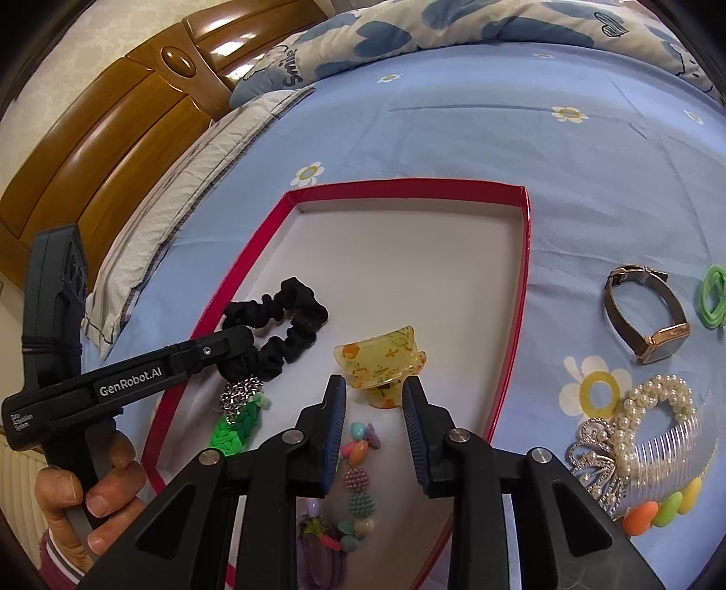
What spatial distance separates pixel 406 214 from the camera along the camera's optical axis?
0.662ft

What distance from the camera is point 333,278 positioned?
197 mm

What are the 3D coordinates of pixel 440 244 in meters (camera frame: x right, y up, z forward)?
(0.047, 0.045, 0.178)

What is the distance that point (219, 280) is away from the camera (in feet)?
0.852

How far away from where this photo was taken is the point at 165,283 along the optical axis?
32.7cm

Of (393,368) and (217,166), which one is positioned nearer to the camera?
(393,368)

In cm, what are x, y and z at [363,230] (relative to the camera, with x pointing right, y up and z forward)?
(-0.5, 6.3, 21.1)

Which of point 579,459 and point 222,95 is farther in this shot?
point 222,95

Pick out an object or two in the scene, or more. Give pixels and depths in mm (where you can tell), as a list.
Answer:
- red-rimmed tray (408, 188): 192 mm
- clear comb (671, 459)
- black scrunchie (295, 295): 180 mm
- pearl bracelet (657, 400)
- watch (644, 309)
- beaded bracelet (358, 481)

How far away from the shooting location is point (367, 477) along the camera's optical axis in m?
0.121

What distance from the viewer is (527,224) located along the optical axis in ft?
0.436

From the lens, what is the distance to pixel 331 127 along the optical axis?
34.6 centimetres

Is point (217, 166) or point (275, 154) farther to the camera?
point (217, 166)

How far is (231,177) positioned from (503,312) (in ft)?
1.591

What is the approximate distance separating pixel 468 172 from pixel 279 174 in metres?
0.251

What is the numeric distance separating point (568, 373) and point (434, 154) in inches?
8.49

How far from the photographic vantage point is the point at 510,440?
108mm

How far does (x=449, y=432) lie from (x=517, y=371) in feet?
0.223
